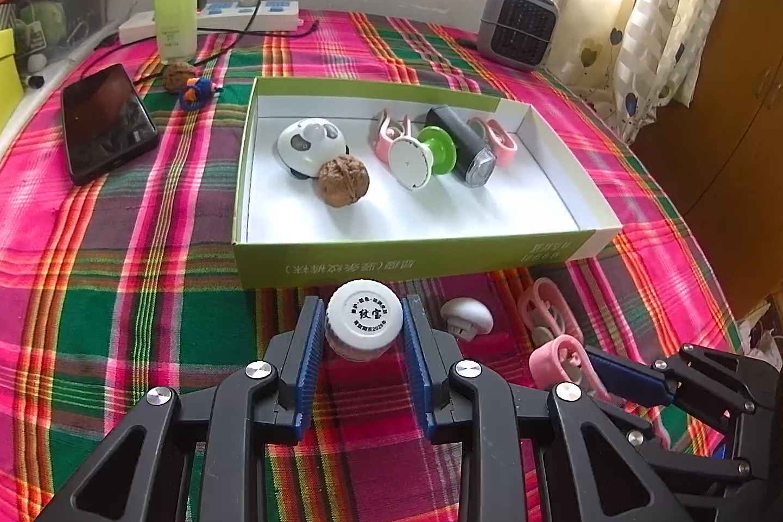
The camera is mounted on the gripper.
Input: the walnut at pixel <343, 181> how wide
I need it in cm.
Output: 3.0 cm
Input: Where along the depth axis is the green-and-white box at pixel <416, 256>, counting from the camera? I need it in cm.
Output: 15.0 cm
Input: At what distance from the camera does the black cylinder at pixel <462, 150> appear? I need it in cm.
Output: 21.7 cm
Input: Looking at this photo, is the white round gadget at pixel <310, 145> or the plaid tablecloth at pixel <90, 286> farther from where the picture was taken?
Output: the white round gadget
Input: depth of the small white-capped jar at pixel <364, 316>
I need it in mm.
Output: 110 mm
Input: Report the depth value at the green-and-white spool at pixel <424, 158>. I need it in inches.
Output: 7.5 in
